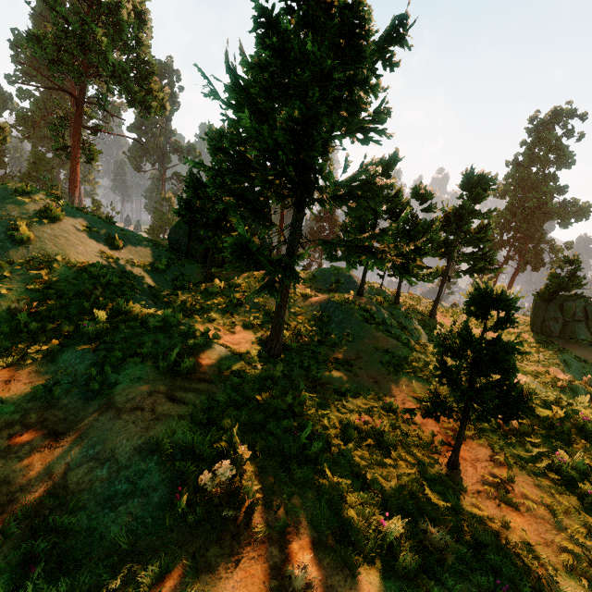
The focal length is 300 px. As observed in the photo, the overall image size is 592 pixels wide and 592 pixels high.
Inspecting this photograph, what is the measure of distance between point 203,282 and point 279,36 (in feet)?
30.1

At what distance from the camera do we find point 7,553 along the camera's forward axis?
3162mm

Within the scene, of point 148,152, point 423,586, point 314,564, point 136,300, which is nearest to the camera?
point 314,564

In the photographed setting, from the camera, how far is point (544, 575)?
13.0 ft

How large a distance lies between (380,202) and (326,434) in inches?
367

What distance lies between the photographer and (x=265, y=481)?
164 inches

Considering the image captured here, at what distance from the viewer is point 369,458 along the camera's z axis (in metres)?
5.46

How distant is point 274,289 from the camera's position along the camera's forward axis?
6.18 meters

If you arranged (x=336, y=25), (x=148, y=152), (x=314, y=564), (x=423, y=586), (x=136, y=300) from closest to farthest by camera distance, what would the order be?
(x=314, y=564), (x=423, y=586), (x=336, y=25), (x=136, y=300), (x=148, y=152)

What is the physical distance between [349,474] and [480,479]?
2.59 m

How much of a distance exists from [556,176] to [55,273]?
64.8 metres

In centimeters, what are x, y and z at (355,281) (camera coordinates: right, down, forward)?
(391, -94, 1941)

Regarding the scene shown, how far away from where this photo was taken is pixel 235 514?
3.65m

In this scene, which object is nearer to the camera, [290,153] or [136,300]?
[290,153]

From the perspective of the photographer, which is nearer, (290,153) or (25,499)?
(25,499)

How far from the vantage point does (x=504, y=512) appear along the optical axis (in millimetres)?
4762

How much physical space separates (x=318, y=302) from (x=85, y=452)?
32.7ft

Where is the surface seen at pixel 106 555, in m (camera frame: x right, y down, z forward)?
(-2.07, 2.85, 3.25)

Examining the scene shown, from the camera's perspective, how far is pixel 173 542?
11.1ft

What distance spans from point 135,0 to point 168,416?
35.4m

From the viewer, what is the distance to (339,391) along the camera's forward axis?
784cm

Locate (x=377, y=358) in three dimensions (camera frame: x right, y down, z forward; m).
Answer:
(2.73, 2.08, 9.88)

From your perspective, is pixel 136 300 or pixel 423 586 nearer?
pixel 423 586
